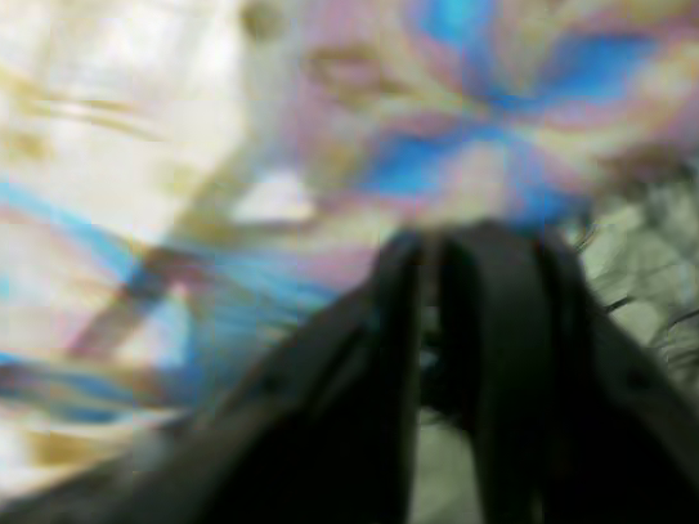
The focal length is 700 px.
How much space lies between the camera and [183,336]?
166 millimetres

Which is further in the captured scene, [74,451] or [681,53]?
[74,451]

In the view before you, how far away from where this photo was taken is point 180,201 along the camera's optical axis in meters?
0.16

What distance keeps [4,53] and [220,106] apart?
1.76 inches

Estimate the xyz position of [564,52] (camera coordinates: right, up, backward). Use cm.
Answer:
(4.3, 4.1, -13.7)

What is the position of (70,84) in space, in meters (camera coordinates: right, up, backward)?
(-0.055, 0.036, -0.159)

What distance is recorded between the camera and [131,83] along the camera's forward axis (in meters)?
0.16

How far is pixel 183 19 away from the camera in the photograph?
0.495 feet

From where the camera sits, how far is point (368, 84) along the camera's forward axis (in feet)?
0.48

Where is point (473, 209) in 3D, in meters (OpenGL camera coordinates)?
(0.026, 0.011, -0.147)

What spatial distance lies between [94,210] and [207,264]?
0.086 ft

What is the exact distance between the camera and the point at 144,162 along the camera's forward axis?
0.522 ft

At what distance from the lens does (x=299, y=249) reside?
0.513ft

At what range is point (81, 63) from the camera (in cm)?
15.7

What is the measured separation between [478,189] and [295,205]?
0.04 m

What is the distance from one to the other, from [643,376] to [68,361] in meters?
0.14

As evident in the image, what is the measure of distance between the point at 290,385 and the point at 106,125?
93 mm

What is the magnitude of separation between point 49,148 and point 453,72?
0.09 meters

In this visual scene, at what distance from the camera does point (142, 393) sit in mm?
171
